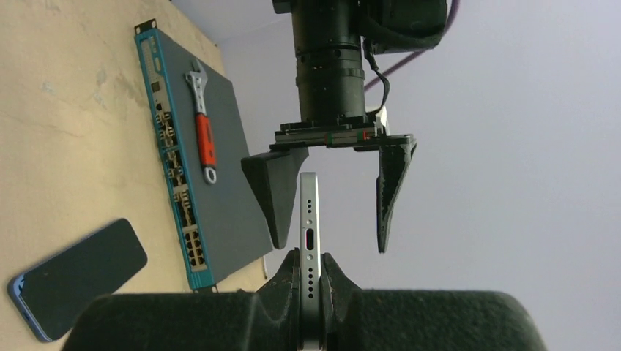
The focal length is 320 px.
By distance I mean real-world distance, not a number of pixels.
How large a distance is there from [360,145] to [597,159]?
30.16 inches

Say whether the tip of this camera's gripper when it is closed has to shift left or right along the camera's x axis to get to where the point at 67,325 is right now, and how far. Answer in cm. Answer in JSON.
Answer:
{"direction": "left", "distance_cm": 24.0}

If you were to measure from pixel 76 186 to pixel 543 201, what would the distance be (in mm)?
869

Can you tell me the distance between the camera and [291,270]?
10.6cm

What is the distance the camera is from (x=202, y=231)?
1.669 ft

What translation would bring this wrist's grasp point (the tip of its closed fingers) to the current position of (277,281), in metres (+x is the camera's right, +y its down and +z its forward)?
(-0.010, 0.004, -0.053)

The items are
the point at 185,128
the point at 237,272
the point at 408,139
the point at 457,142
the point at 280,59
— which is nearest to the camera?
the point at 408,139

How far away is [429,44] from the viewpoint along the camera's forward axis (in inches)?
10.04

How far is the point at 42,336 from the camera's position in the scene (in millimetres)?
284

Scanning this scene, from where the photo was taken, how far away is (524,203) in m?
0.724

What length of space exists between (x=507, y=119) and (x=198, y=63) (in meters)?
0.703

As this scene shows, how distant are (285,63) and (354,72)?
26.62 inches

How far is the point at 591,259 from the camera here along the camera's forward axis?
0.687 metres

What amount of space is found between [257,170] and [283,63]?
0.699 meters

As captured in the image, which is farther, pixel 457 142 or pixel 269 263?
pixel 269 263

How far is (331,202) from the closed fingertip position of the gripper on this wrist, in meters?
0.665

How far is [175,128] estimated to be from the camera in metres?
0.519

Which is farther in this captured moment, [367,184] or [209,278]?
[367,184]

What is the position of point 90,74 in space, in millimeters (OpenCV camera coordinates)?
(-307, -144, 426)

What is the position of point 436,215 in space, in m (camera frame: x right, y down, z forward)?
(0.287, 0.085, 0.759)

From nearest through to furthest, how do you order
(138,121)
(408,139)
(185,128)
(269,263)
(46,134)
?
(408,139)
(46,134)
(138,121)
(185,128)
(269,263)

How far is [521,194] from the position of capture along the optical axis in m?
0.727

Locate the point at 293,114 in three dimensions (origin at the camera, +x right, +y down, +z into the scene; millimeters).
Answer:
(-63, -176, 858)

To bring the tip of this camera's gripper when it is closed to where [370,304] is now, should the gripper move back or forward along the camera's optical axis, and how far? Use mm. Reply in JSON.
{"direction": "back", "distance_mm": 114}

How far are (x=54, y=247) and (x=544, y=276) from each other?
87.6 centimetres

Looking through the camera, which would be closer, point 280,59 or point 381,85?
point 381,85

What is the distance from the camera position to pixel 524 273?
0.709 metres
